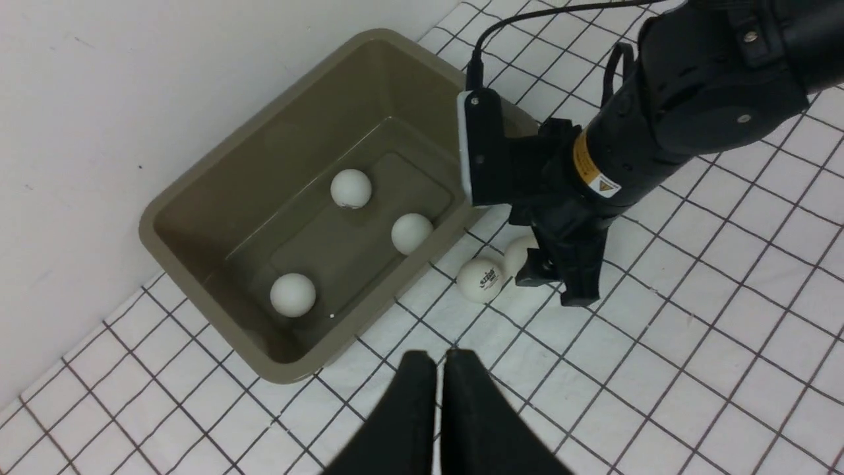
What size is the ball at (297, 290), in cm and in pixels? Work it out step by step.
Physical span: about 3.9 cm
Edges: (277, 311), (309, 279)
Span in the image = sqrt((309 - 277)^2 + (311 - 279)^2) = 45 px
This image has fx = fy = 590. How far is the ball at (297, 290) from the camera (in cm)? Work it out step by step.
Distance = focal length * physical span / span in the image = 590 * 3.9 / 45 = 51.1 cm
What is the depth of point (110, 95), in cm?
46.1
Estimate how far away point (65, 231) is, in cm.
50.0
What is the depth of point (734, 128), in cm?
28.0
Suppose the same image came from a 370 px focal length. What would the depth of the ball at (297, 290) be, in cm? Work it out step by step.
Distance = focal length * physical span / span in the image = 370 * 3.9 / 45 = 32.1 cm
